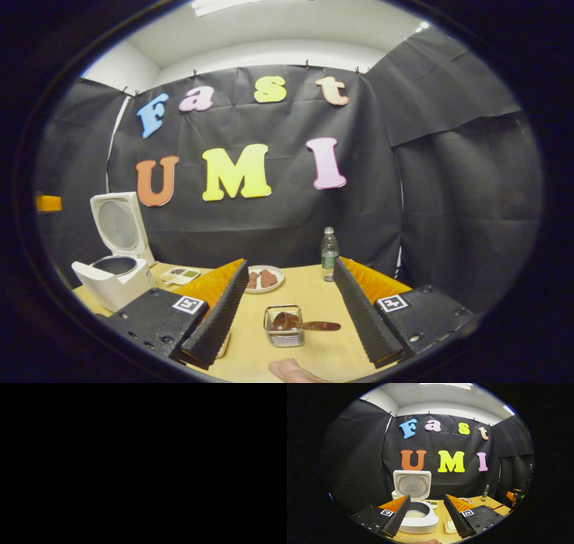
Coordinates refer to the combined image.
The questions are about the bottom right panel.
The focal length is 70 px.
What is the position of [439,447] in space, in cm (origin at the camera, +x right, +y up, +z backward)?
(11.4, 23.7, -86.0)

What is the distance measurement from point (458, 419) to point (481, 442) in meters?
0.542

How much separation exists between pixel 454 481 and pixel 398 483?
26.52 inches

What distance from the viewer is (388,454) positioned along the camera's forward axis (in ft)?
2.574

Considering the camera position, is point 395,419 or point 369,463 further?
point 395,419

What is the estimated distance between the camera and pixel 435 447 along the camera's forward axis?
2.821 feet

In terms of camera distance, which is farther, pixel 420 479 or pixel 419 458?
pixel 419 458

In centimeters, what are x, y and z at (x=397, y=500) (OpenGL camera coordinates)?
(-6.0, -7.5, -10.5)

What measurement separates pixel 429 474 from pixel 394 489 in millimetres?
666

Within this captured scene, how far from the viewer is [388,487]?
2.549 feet

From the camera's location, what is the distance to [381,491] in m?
0.696

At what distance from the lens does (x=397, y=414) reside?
0.823 meters

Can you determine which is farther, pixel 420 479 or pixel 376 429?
pixel 376 429

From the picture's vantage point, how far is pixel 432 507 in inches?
21.99

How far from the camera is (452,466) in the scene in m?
0.851

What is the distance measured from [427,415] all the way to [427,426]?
0.263 meters

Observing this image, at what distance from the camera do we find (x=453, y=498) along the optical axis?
0.119 metres
